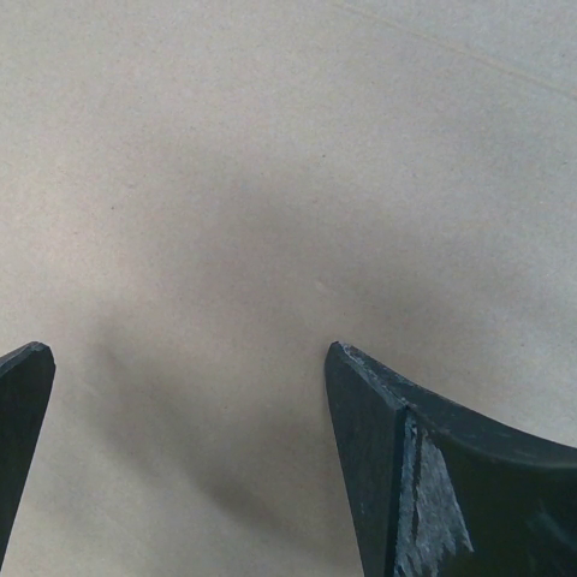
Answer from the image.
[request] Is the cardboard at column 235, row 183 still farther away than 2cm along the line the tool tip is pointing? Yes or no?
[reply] yes
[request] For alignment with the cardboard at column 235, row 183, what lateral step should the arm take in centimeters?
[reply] That's 1.6cm to the right.
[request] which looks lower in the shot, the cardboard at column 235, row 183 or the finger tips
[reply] The finger tips are lower in the shot.
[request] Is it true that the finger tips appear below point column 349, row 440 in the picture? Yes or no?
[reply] No.
